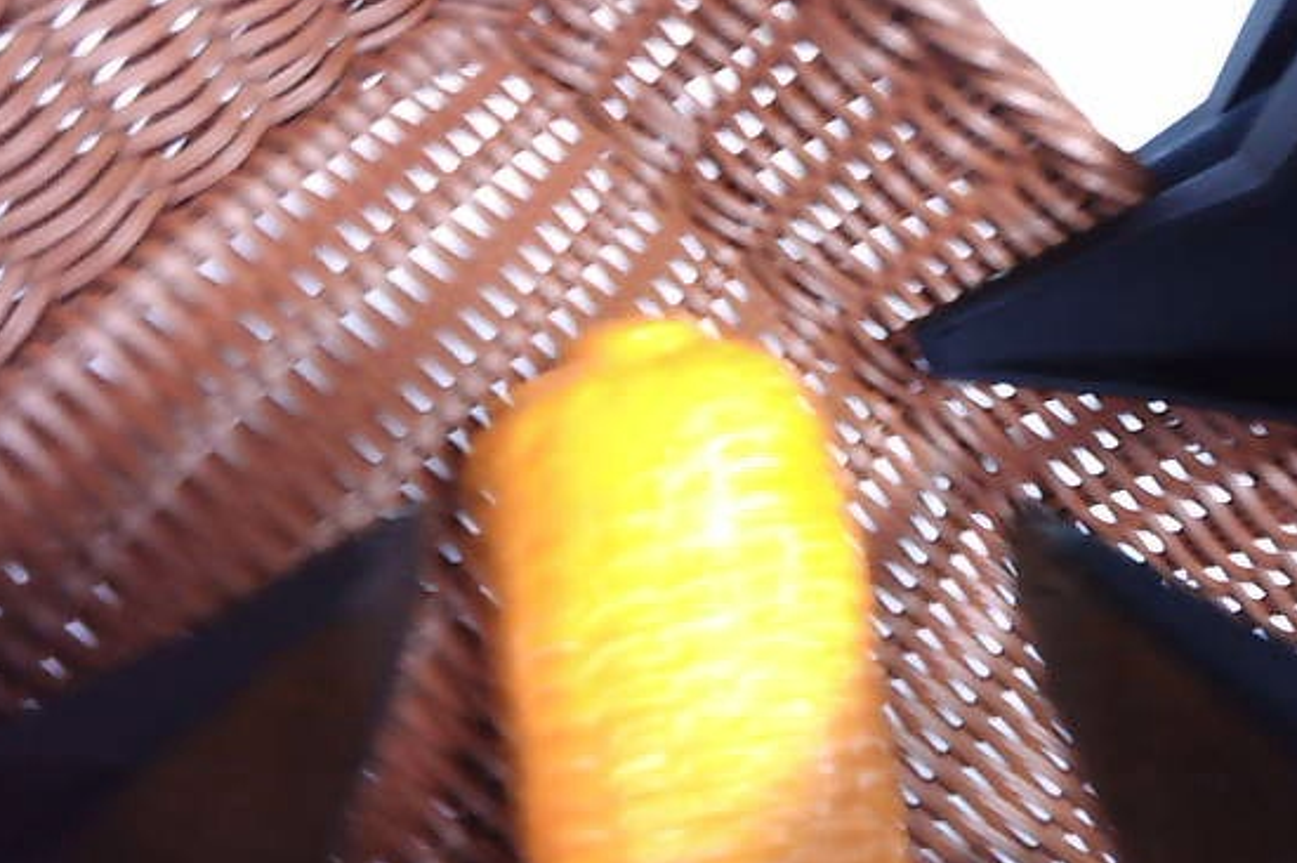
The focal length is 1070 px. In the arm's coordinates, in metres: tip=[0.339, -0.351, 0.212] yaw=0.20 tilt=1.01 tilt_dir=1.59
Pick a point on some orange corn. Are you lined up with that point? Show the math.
Orange corn: pixel (682, 651)
Going straight down, the gripper lands at: (658, 637)
Gap right in the image ≈ 0.004 m
Gap up in the image ≈ -0.002 m
Image right, in the arm's axes = (cos(yaw), sin(yaw)) = (cos(0.20), sin(0.20)) = (0.980, 0.199)
Image up, in the arm's axes = (-sin(yaw), cos(yaw)) = (-0.199, 0.980)
Move = gap right * image right + gap up * image up = 0.004 * (0.980, 0.199) + (-0.002) * (-0.199, 0.980) = (0.004, -0.001) m
Target = tip + move = (0.339, -0.351) + (0.004, -0.001) = (0.343, -0.352) m
Length of the move = sqrt(0.004^2 + (-0.001)^2) = 0.004 m
Lined up (within 0.02 m)? 0.004 < 0.02, so yes
